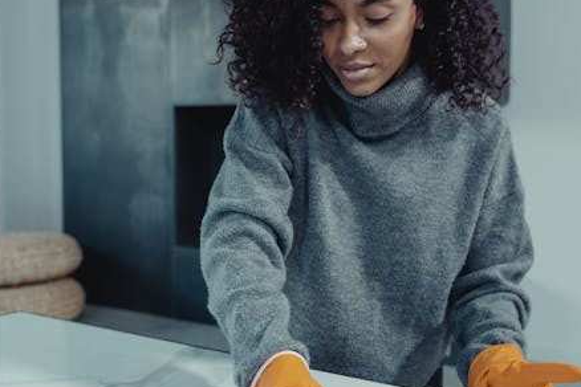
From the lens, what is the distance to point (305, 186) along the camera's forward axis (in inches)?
38.7

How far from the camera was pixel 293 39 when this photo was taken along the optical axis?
951 mm

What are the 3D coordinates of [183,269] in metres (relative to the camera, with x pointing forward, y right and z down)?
(2.88, -0.38, 0.27)

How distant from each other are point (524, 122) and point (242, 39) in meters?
1.43

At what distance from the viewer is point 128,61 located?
295 centimetres

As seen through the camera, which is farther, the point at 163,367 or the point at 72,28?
the point at 72,28

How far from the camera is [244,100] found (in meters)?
1.00

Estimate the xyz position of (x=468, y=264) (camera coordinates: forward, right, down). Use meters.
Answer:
(0.99, 0.22, 0.09)

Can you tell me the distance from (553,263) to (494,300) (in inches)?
54.8

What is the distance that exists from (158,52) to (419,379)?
2073 millimetres

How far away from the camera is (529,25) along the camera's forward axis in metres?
2.22

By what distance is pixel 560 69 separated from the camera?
85.8 inches

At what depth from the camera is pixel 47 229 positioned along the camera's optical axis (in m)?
3.38

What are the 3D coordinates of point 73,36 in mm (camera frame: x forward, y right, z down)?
(3120, -834, -607)

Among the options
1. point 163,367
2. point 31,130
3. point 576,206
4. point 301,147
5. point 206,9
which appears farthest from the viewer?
point 31,130

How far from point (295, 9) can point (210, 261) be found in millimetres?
310

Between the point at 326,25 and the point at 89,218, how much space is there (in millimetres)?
2387

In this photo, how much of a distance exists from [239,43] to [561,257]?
1509mm

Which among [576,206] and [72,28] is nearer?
[576,206]

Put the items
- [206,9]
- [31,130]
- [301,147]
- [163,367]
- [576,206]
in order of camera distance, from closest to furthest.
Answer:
[163,367]
[301,147]
[576,206]
[206,9]
[31,130]

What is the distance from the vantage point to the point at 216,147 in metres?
2.98

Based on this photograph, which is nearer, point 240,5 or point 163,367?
point 163,367

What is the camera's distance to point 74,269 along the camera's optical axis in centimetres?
297
